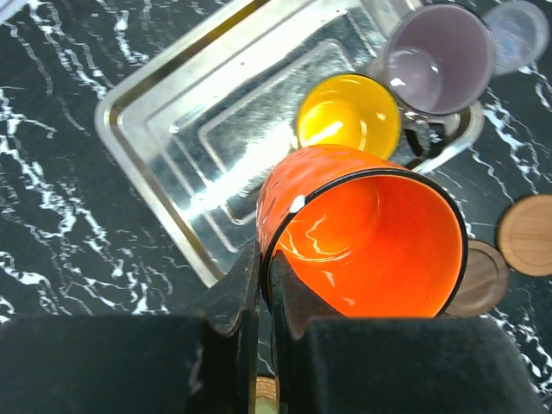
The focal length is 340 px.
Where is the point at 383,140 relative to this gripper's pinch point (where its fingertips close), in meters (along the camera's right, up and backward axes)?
(0.103, 0.080, -0.151)

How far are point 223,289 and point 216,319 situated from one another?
0.023 meters

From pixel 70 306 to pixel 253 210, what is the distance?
24.2 centimetres

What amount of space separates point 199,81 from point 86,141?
141 millimetres

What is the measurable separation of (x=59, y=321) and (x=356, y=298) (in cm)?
16.4

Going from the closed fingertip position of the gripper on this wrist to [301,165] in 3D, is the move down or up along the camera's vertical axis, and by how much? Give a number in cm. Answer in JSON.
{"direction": "up", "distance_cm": 4.1}

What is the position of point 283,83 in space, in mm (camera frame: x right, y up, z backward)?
(14, 134, -358)

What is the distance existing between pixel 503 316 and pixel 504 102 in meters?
0.240

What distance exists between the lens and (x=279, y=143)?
1.199ft

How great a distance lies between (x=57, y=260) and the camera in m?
0.385

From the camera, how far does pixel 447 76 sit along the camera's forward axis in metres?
0.329

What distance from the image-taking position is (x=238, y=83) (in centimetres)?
35.9

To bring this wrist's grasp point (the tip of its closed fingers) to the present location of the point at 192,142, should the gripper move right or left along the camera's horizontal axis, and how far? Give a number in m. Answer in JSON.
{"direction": "left", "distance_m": 0.082}

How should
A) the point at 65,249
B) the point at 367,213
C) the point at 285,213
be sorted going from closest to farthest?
the point at 285,213 → the point at 367,213 → the point at 65,249

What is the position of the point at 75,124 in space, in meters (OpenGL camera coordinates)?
(-0.213, 0.093, -0.368)

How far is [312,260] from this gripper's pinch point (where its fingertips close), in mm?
57

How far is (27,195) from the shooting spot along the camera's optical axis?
377mm

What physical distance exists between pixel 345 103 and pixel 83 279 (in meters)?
0.349

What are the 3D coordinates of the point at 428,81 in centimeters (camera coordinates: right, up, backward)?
(16.6, 13.4, -35.1)

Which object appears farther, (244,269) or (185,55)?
(185,55)

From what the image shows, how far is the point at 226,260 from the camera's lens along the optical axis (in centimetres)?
38.1

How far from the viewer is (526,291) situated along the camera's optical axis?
38.0 cm

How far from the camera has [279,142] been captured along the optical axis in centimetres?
36.5

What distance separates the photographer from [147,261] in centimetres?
38.3

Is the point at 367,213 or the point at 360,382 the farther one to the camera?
the point at 367,213

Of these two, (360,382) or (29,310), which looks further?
(29,310)

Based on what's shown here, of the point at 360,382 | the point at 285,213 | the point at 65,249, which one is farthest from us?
the point at 65,249
